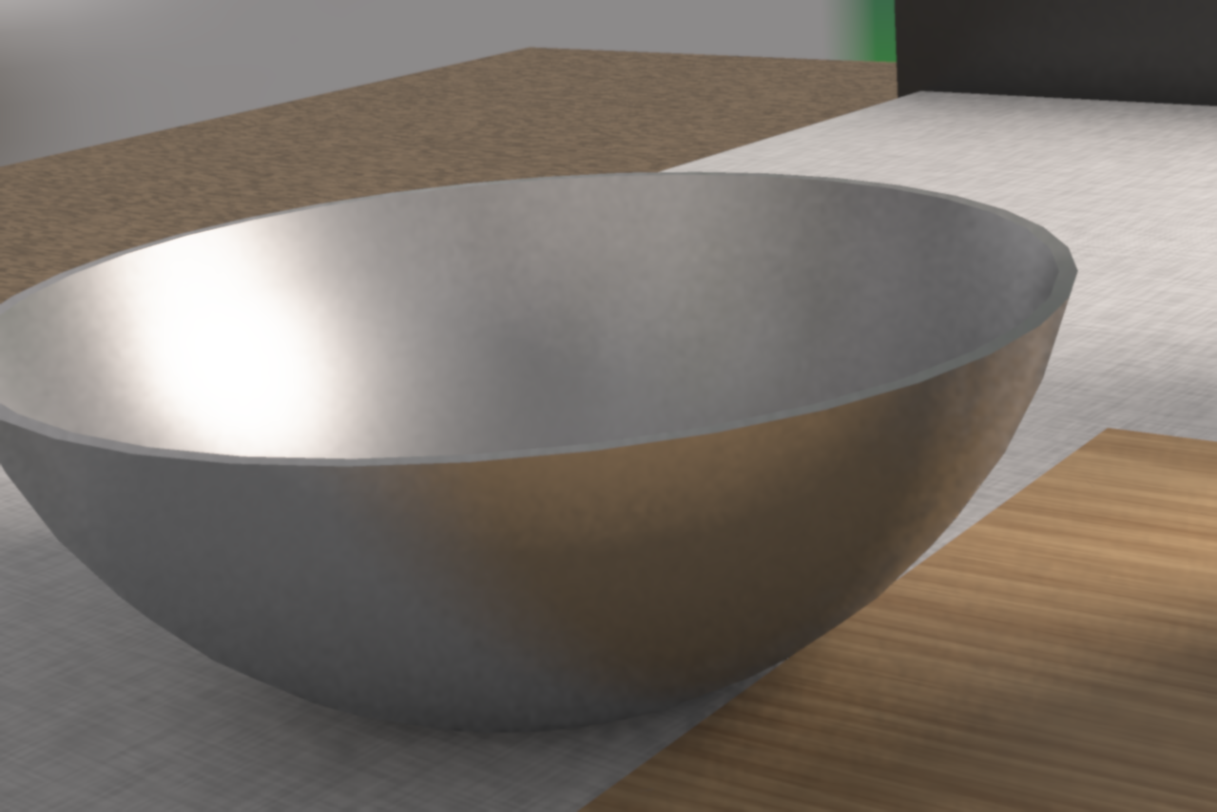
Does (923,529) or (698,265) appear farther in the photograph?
(698,265)

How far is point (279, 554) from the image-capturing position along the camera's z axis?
11.24 inches

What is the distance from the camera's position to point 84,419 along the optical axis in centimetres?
37.9

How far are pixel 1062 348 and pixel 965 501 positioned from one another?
0.202 m

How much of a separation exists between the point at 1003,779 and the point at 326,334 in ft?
0.589

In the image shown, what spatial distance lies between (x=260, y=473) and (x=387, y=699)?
0.052 m

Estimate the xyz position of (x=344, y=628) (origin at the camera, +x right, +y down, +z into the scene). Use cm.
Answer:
(-3.7, 3.1, 29.5)

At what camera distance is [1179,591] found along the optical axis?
0.372 metres

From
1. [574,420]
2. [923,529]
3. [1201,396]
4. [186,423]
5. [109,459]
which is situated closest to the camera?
[109,459]

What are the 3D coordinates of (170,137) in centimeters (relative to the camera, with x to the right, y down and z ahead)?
(-109.4, -67.1, 531.9)

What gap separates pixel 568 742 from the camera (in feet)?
1.102

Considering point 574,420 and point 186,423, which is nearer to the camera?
point 186,423

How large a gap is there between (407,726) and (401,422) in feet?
0.319

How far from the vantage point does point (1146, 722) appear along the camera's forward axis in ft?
1.068

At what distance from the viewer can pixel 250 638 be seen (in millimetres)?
306

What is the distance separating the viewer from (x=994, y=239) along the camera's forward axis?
1.252ft

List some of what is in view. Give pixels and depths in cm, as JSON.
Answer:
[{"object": "bowl", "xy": [527, 363], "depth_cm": 43.9}]

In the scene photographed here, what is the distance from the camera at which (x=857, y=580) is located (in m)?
0.313
